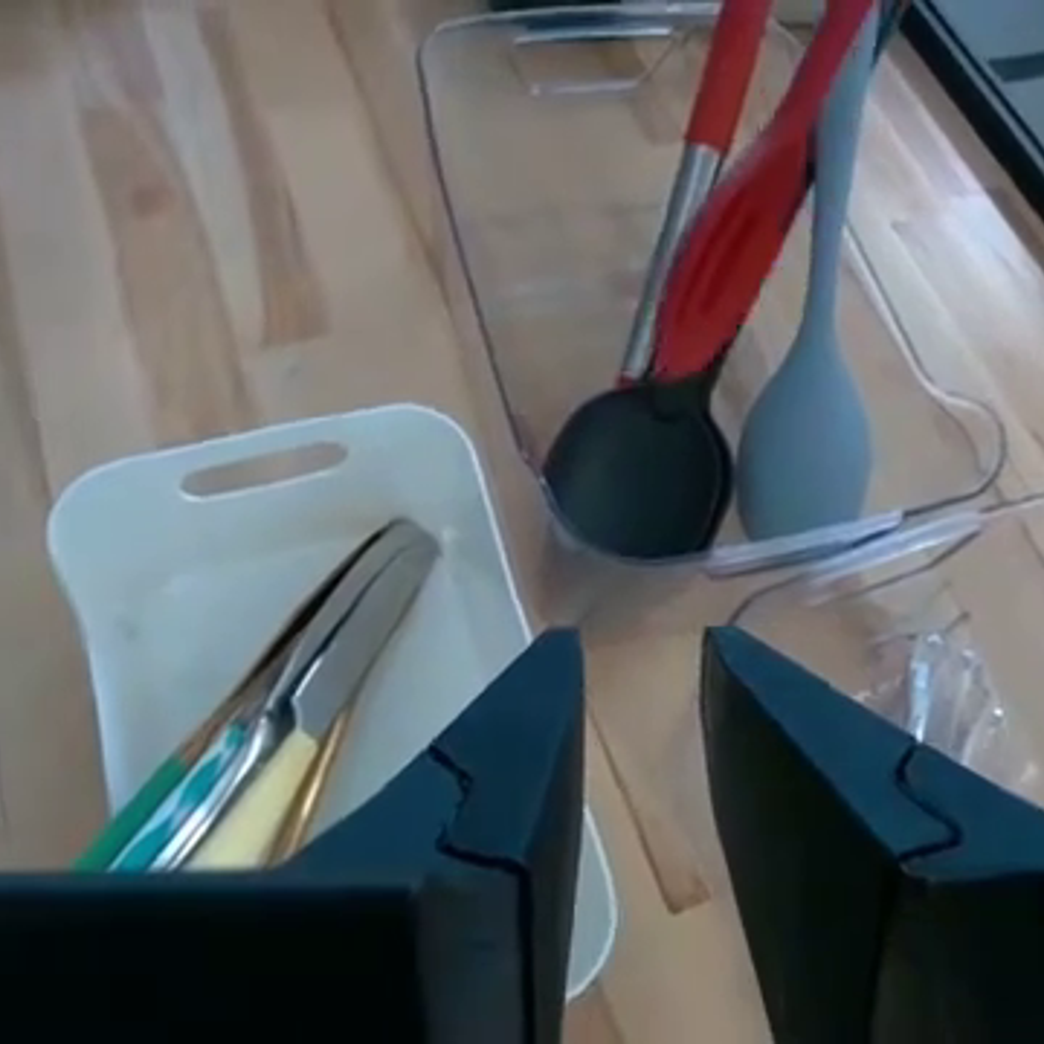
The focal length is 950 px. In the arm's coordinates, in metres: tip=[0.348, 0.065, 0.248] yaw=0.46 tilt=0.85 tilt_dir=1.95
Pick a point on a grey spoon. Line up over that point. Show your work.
Grey spoon: at (801, 462)
Where the gripper would land: (534, 904)
Offset right in the image ≈ 0.105 m
Offset up in the image ≈ 0.170 m
Image right, in the arm's axes = (cos(yaw), sin(yaw)) = (cos(0.46), sin(0.46)) = (0.896, 0.444)
Image up, in the arm's axes = (-sin(yaw), cos(yaw)) = (-0.444, 0.896)
Move = offset right · image right + offset up · image up = 0.105 · (0.896, 0.444) + 0.170 · (-0.444, 0.896) = (0.019, 0.199) m
Goal = tip + move = (0.348, 0.065) + (0.019, 0.199) = (0.367, 0.264) m
Distance to move = √(0.019² + 0.199²) = 0.200 m
Lined up before the move (within 0.02 m)? 0.200 ≥ 0.02, so no
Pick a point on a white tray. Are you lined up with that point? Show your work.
White tray: at (189, 569)
Where the gripper would land: (534, 904)
Offset right in the image ≈ -0.135 m
Offset up in the image ≈ 0.114 m
Image right, in the arm's axes = (cos(yaw), sin(yaw)) = (cos(0.46), sin(0.46)) = (0.896, 0.444)
Image up, in the arm's axes = (-sin(yaw), cos(yaw)) = (-0.444, 0.896)
Move = offset right · image right + offset up · image up = -0.135 · (0.896, 0.444) + 0.114 · (-0.444, 0.896) = (-0.172, 0.042) m
Goal = tip + move = (0.348, 0.065) + (-0.172, 0.042) = (0.176, 0.107) m
Distance to move = √((-0.172)² + 0.042²) = 0.177 m
Lined up (within 0.02 m)? 0.177 ≥ 0.02, so no
